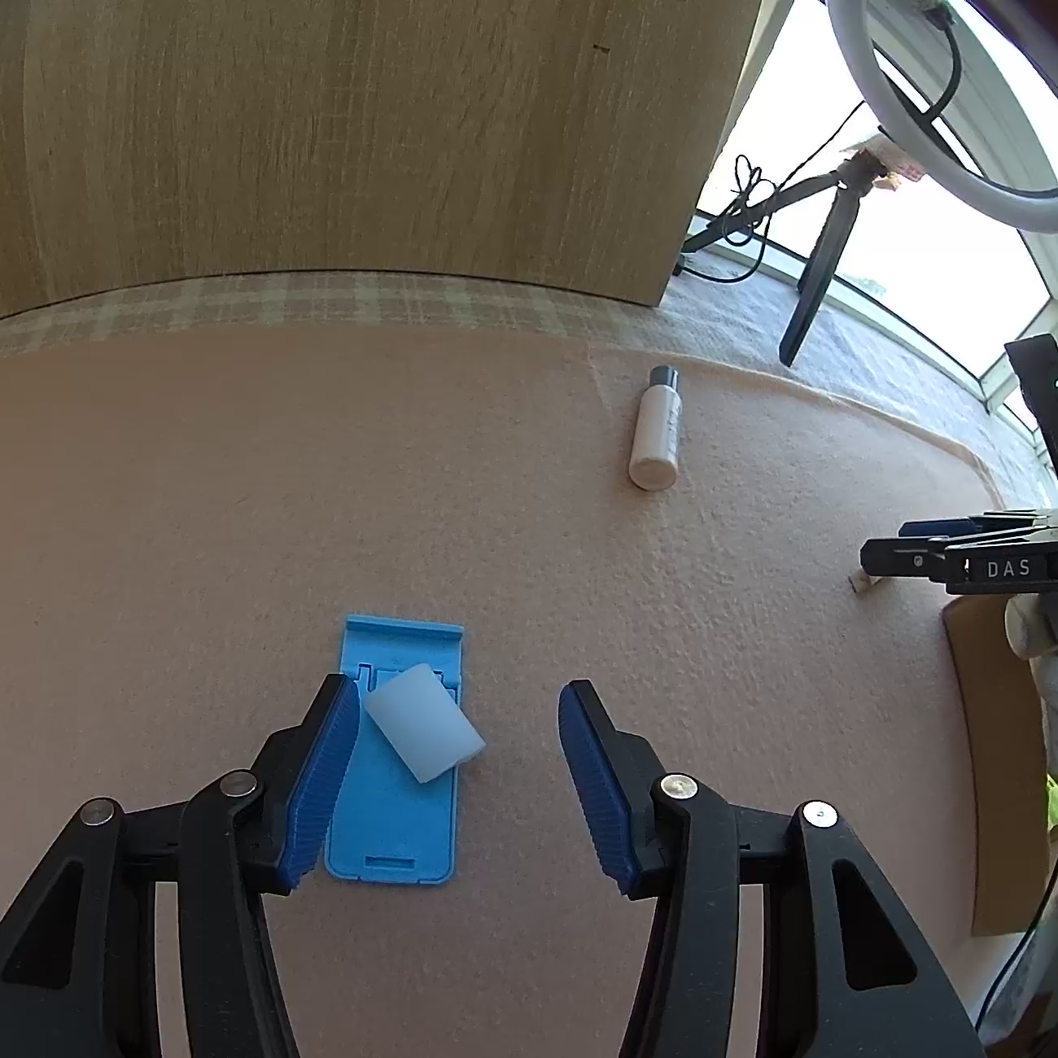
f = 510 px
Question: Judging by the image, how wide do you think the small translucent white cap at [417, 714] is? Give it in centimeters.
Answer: 2.2

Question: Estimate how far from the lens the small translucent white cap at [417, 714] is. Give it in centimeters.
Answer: 14.1

